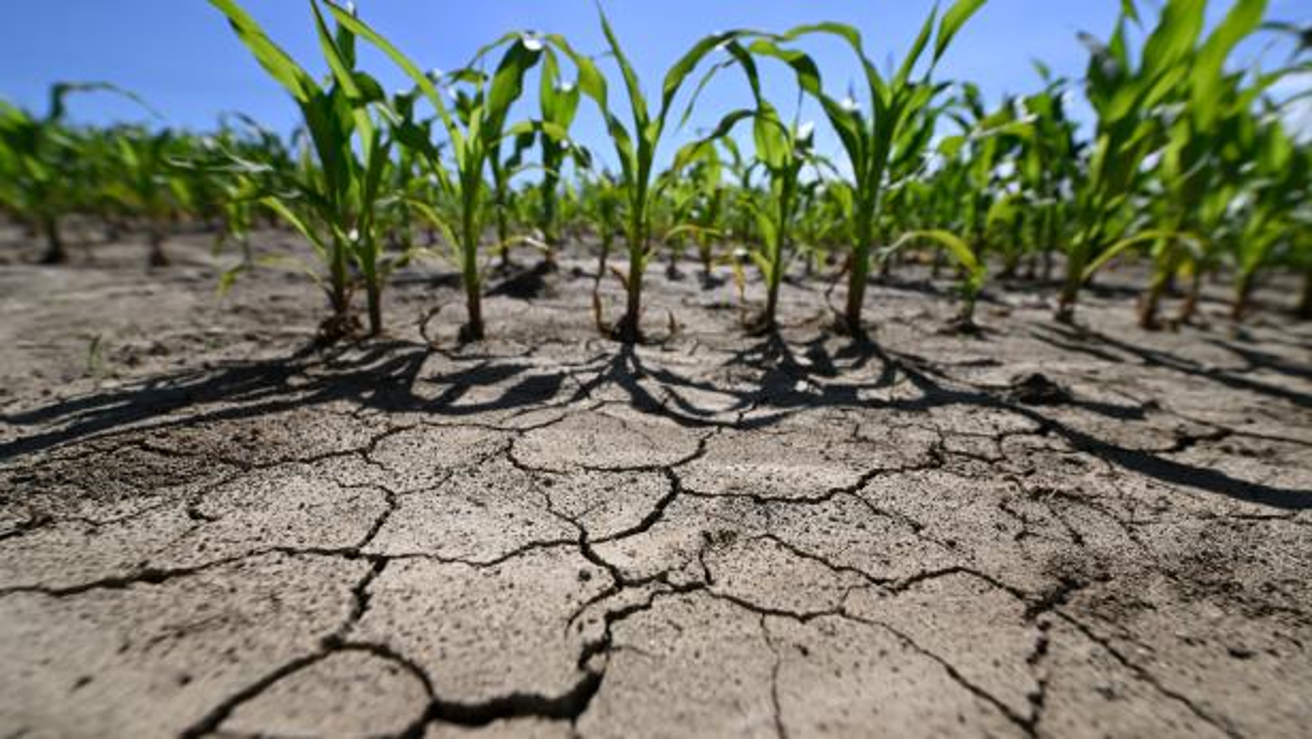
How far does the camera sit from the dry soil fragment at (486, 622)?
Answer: roughly 29.3 centimetres
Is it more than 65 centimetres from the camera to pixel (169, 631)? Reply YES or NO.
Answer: NO
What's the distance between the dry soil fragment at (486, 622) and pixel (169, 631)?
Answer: roughly 13.4 centimetres
